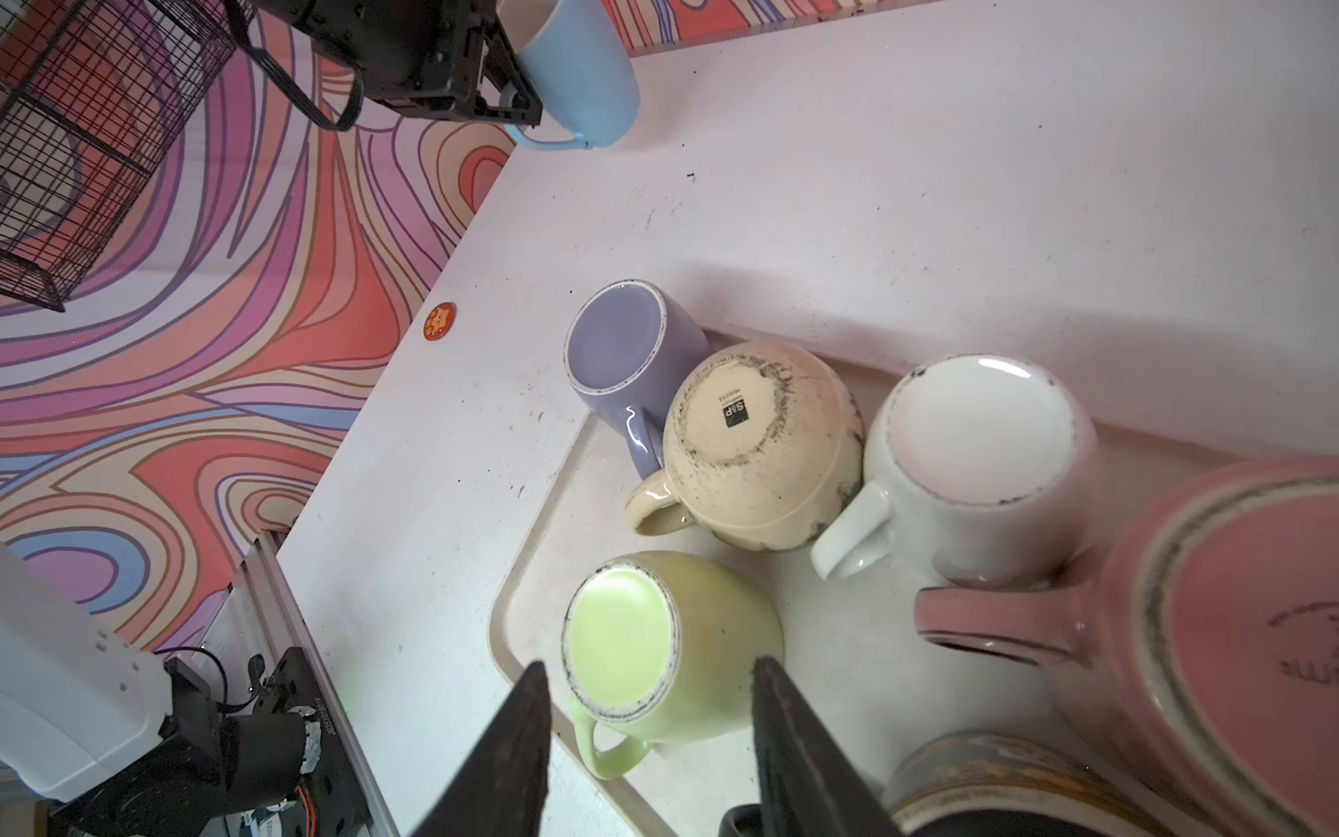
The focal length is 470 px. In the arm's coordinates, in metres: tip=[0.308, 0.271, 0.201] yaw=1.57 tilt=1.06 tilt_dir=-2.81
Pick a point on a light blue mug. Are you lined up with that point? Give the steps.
Light blue mug: pixel (579, 79)
Where the gripper would land if lowered vertically: (819, 685)
Offset right in the picture ≈ -0.078 m
Offset up in the picture ≈ 0.367 m
Picture right, in the arm's axes = (cos(yaw), sin(yaw)) = (cos(1.57), sin(1.57)) = (0.001, 1.000)
Picture up, in the arm's axes = (-sin(yaw), cos(yaw)) = (-1.000, 0.001)
Move = offset right × picture right + offset up × picture up = -0.078 × (0.001, 1.000) + 0.367 × (-1.000, 0.001) = (-0.367, -0.078) m
Target = tip + move = (0.308, 0.271) + (-0.367, -0.078) = (-0.059, 0.193) m
Distance to move = √((-0.367)² + (-0.078)²) = 0.375 m
Lined up (within 0.02 m)? 0.375 ≥ 0.02, so no
